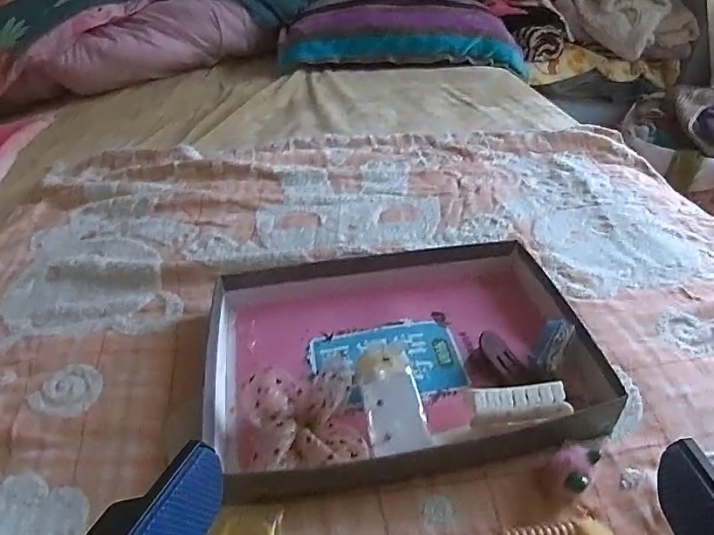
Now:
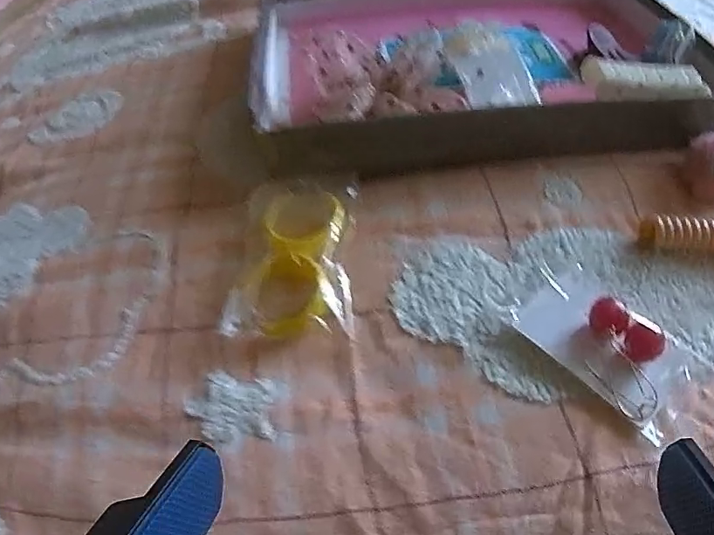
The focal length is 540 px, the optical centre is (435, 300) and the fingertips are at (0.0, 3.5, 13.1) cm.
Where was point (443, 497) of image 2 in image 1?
out of view
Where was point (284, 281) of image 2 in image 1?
out of view
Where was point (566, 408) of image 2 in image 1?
out of view
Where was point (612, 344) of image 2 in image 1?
out of view
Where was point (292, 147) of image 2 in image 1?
[237, 483]
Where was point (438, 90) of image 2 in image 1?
[346, 419]
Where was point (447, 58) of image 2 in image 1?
[357, 383]
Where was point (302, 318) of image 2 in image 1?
out of view
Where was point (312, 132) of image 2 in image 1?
[251, 476]
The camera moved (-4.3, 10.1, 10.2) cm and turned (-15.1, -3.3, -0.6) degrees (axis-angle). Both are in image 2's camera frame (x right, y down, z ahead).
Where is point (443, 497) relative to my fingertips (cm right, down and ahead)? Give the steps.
In image 1: out of view, so can't triangulate
Depth ≈ 17.9 cm
Right of the camera ≈ 0.3 cm
Down from the camera ≈ 6.9 cm
Offset = (right, down, depth) - fingertips = (0.3, 6.9, 17.9) - (0.0, 3.5, 13.1) = (0.3, 3.4, 4.8) cm
Would closing now pinch that exact spot? no
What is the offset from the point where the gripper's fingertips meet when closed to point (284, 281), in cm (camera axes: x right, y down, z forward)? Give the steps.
In image 1: out of view, so can't triangulate
Depth ≈ 21.7 cm
Right of the camera ≈ -6.3 cm
Down from the camera ≈ -0.8 cm
Offset = (right, down, depth) - fingertips = (-6.3, -0.8, 21.7) - (0.0, 3.5, 13.1) = (-6.3, -4.3, 8.6) cm
Would closing now pinch that exact spot? no
